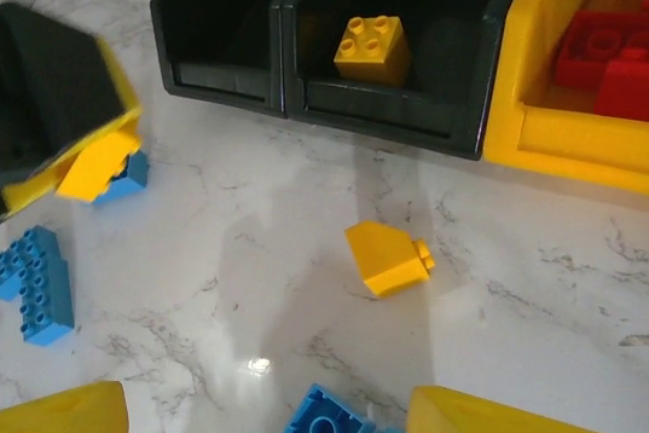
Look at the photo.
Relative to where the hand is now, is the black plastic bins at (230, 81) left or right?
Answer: To bring the tool in line with the black plastic bins at (230, 81), nudge it left.
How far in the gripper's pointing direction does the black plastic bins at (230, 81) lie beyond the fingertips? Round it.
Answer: The remaining forward travel before the fingers are even with the black plastic bins at (230, 81) is 27 centimetres.
